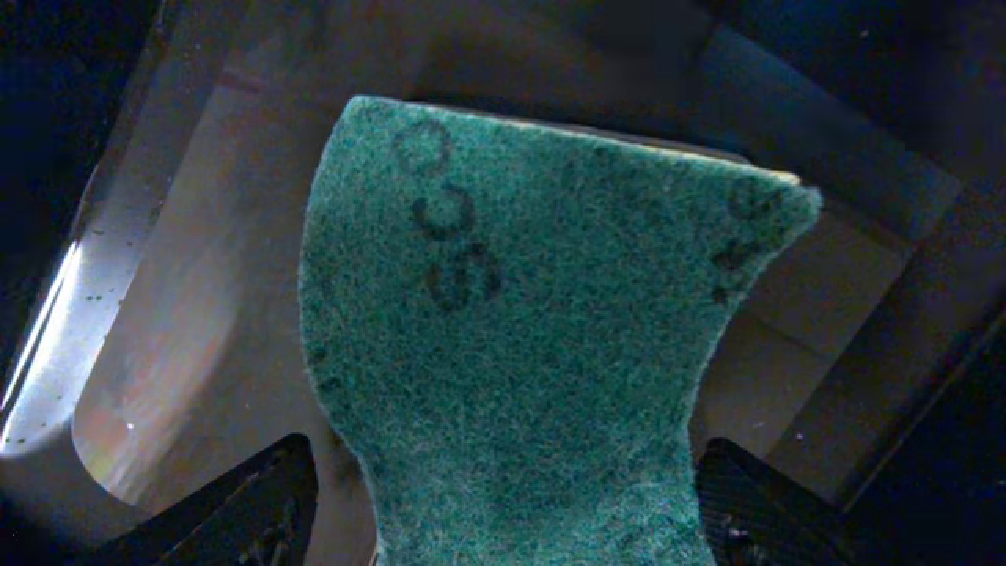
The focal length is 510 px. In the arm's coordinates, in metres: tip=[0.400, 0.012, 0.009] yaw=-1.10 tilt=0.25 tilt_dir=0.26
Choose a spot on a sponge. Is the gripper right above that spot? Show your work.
Sponge: pixel (536, 258)
Where the gripper would land: (502, 463)
Offset right in the image ~ 0.003 m
Offset up in the image ~ 0.041 m
Image right, in the arm's axes = (cos(yaw), sin(yaw)) = (cos(-1.10), sin(-1.10)) = (0.454, -0.891)
Image up, in the arm's axes = (-sin(yaw), cos(yaw)) = (0.891, 0.454)
Move = offset right * image right + offset up * image up = 0.003 * (0.454, -0.891) + 0.041 * (0.891, 0.454) = (0.038, 0.016) m
New position = tip + move = (0.400, 0.012) + (0.038, 0.016) = (0.438, 0.028) m
Length of the move = sqrt(0.038**2 + 0.016**2) = 0.041 m
Lined up (within 0.02 m)? 0.041 >= 0.02, so no
